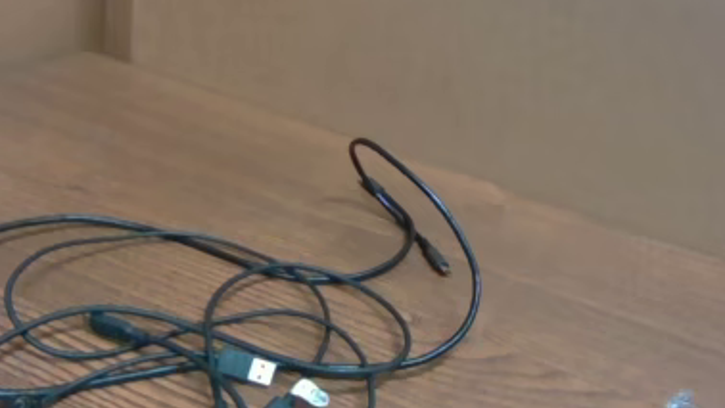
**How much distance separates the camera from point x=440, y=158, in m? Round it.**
0.64 metres

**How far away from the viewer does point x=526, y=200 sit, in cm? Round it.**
61 centimetres

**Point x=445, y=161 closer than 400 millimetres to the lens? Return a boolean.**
false

